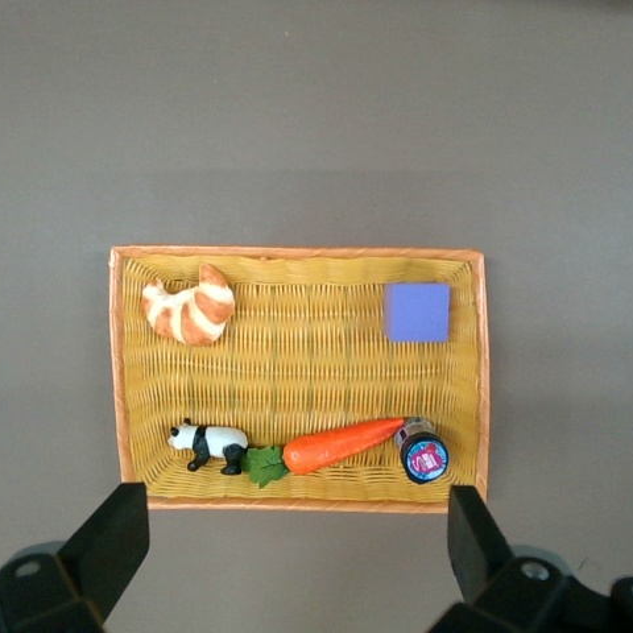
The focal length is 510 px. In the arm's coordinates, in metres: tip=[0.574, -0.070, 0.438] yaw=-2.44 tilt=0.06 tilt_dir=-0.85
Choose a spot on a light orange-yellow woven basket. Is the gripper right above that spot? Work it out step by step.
Light orange-yellow woven basket: at (303, 361)
Going straight down, the gripper lands at: (322, 365)
Offset right in the picture ≈ -0.022 m
Offset up in the picture ≈ 0.004 m
Picture right, in the arm's axes = (cos(yaw), sin(yaw)) = (cos(-2.44), sin(-2.44)) = (-0.764, -0.645)
Picture up, in the arm's axes = (-sin(yaw), cos(yaw)) = (0.645, -0.764)
Move = offset right * picture right + offset up * picture up = -0.022 * (-0.764, -0.645) + 0.004 * (0.645, -0.764) = (0.019, 0.011) m
Goal = tip + move = (0.574, -0.070) + (0.019, 0.011) = (0.593, -0.059) m
Distance to move = sqrt(0.019^2 + 0.011^2) = 0.022 m
Lined up (within 0.02 m)? 0.022 >= 0.02, so no
